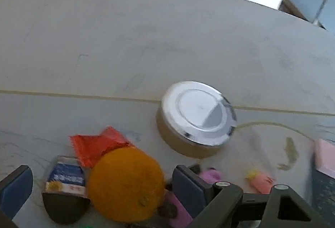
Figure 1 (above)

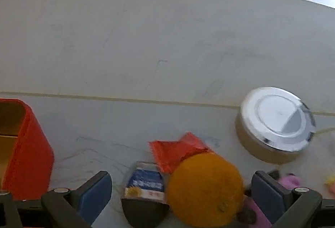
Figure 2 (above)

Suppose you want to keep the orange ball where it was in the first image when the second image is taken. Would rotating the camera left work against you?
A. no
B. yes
B

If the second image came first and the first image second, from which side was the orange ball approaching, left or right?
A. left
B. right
B

